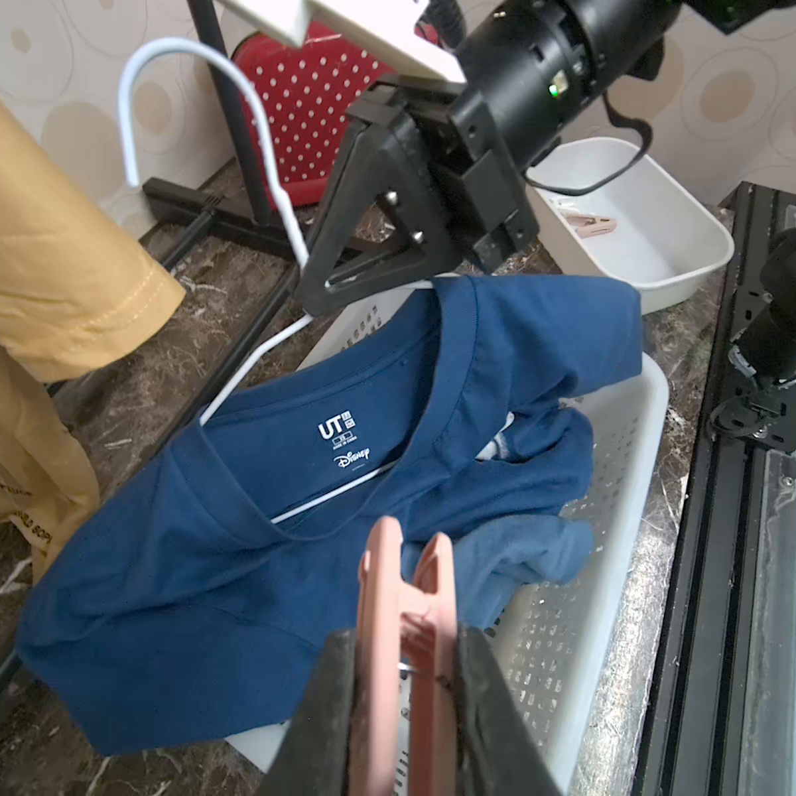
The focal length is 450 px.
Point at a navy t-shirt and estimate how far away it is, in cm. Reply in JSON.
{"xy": [213, 571], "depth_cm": 25.7}
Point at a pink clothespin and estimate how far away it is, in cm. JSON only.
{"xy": [402, 586], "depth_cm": 9.8}
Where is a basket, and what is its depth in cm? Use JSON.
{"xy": [610, 524], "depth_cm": 29.8}
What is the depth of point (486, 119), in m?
0.160
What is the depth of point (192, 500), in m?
0.241
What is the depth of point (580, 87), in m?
0.189
